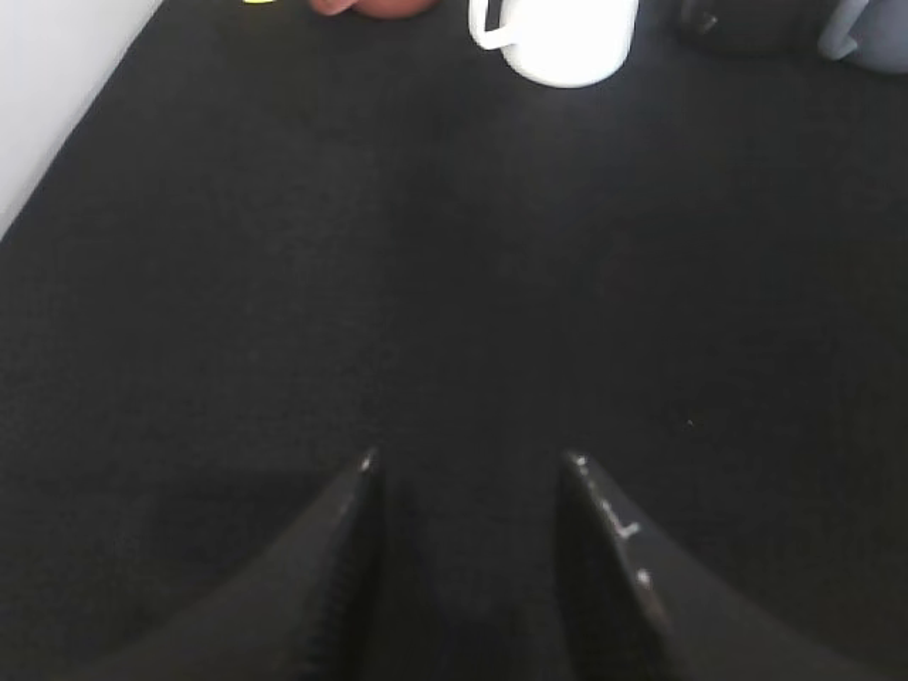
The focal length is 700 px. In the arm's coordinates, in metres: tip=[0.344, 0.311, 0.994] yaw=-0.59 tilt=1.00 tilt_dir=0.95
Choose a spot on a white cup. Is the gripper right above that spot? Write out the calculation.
White cup: at (566, 36)
Where the gripper would land: (437, 661)
Gap right in the picture ≈ 0.070 m
Gap up in the picture ≈ 0.339 m
Picture right, in the arm's axes = (cos(yaw), sin(yaw)) = (cos(-0.59), sin(-0.59)) = (0.831, -0.556)
Picture up, in the arm's axes = (-sin(yaw), cos(yaw)) = (0.556, 0.831)
Move = gap right * picture right + gap up * picture up = 0.070 * (0.831, -0.556) + 0.339 * (0.556, 0.831) = (0.247, 0.243) m
New position = tip + move = (0.344, 0.311) + (0.247, 0.243) = (0.591, 0.554) m
Length of the move = sqrt(0.247^2 + 0.243^2) = 0.346 m
Lined up (within 0.02 m)? 0.346 >= 0.02, so no
